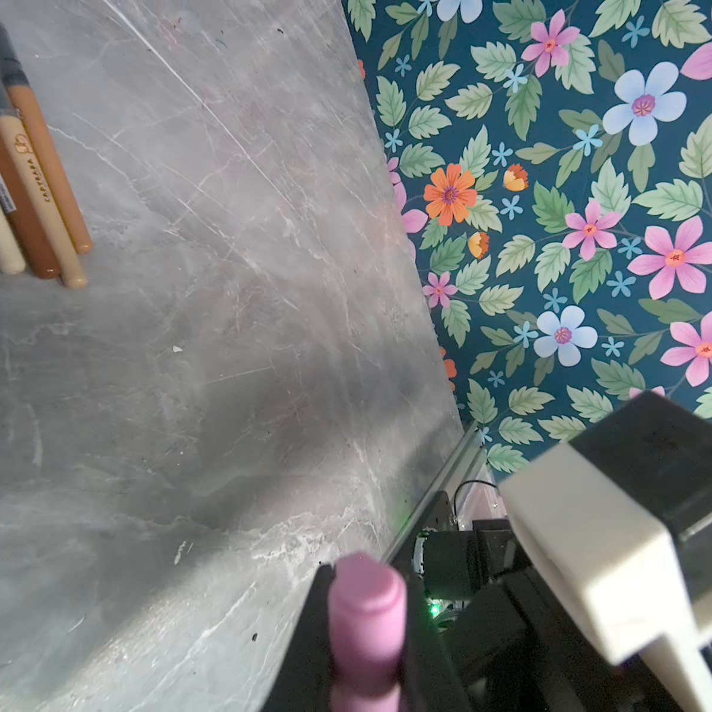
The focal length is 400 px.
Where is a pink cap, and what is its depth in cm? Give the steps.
Pixel: (366, 589)
Edges: (329, 632), (404, 632)
Size in the image = 404 - 329 = 75 px
Real size: about 1.3 cm
Depth = focal length * real size / size in the image = 400 * 1.3 / 75 = 6.9 cm
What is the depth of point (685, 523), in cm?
7.4
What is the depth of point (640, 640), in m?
0.08
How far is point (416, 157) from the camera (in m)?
0.67
